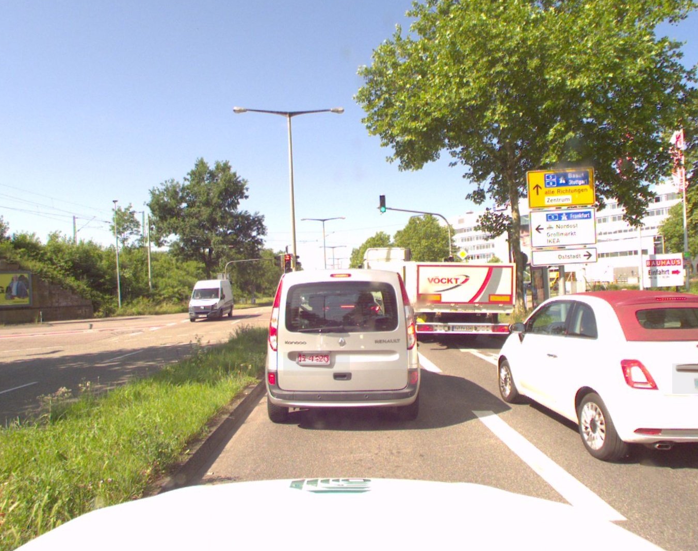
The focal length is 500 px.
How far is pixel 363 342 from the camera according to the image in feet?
17.8

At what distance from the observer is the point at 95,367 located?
1159 centimetres

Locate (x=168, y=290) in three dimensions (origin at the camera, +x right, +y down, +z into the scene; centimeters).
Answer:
(-1834, 149, 4957)

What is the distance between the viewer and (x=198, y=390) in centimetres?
597

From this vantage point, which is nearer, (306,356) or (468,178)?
(306,356)

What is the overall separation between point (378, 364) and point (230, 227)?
219 ft

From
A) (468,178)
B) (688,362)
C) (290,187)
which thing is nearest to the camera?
(688,362)

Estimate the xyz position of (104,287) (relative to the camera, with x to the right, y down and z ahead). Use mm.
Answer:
(-22309, 1136, 44219)

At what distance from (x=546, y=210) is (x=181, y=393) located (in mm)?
13089

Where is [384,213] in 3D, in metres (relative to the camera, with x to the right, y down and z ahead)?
(1.58, -2.92, 24.23)

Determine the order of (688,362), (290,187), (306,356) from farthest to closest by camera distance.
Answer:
1. (290,187)
2. (306,356)
3. (688,362)

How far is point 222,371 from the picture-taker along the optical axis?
7626 mm

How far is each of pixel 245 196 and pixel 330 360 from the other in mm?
73497

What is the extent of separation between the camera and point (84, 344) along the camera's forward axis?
19.2 m

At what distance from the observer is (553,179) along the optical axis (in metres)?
15.8

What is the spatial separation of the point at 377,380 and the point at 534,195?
40.2 ft

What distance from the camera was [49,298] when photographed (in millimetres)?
39611

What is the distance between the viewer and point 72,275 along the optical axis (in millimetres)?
43094

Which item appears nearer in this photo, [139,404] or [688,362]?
[688,362]

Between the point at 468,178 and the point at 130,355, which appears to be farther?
the point at 468,178

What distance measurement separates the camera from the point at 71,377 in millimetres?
10257

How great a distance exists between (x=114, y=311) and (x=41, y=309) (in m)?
5.66

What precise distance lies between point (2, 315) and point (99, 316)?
6.93m
